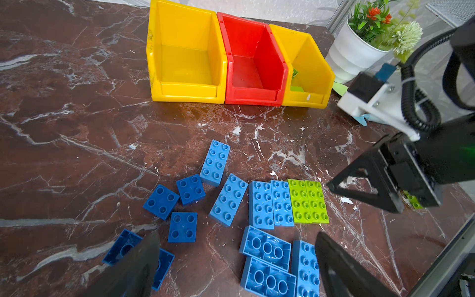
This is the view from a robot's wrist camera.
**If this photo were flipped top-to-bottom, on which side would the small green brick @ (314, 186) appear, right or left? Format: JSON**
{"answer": "right"}

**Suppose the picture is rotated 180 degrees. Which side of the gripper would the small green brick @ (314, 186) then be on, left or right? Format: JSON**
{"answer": "left"}

